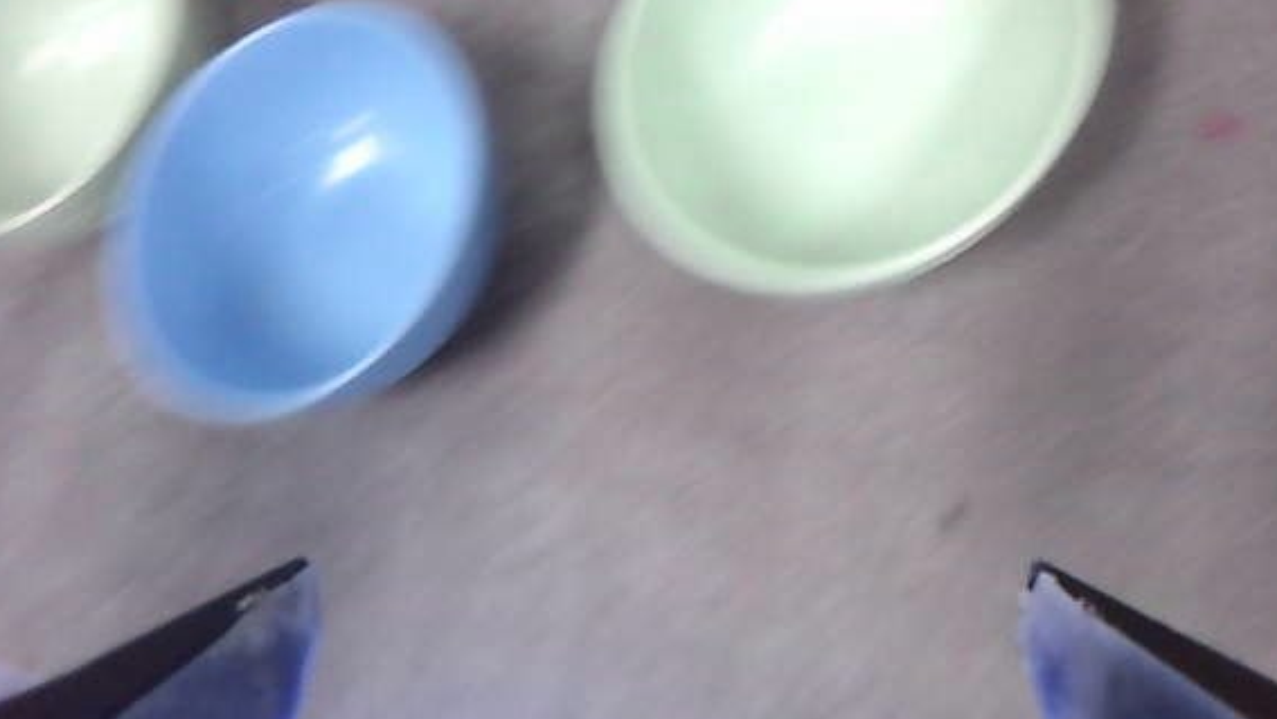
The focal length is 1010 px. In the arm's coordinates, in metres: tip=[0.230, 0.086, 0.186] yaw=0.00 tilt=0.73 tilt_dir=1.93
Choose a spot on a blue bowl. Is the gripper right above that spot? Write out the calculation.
Blue bowl: at (296, 203)
Spot straight below the gripper: (851, 654)
Gap right in the picture: about -0.206 m
Gap up in the picture: about 0.170 m
Picture right, in the arm's axes = (cos(yaw), sin(yaw)) = (cos(0.00), sin(0.00)) = (1.000, 0.000)
Picture up, in the arm's axes = (-sin(yaw), cos(yaw)) = (0.000, 1.000)
Move = gap right * picture right + gap up * picture up = -0.206 * (1.000, 0.000) + 0.170 * (0.000, 1.000) = (-0.206, 0.170) m
New position = tip + move = (0.230, 0.086) + (-0.206, 0.170) = (0.024, 0.256) m
Length of the move = sqrt((-0.206)^2 + 0.170^2) = 0.267 m
Lined up (within 0.02 m)? 0.267 >= 0.02, so no
